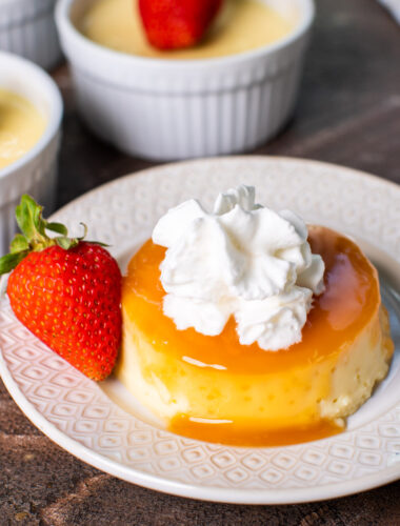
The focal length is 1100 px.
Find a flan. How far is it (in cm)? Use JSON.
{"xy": [251, 371], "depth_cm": 31.0}
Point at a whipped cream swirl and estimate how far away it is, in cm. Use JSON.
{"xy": [239, 269], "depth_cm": 30.2}
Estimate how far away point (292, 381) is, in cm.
31.3
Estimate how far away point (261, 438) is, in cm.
31.3
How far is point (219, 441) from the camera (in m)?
0.31
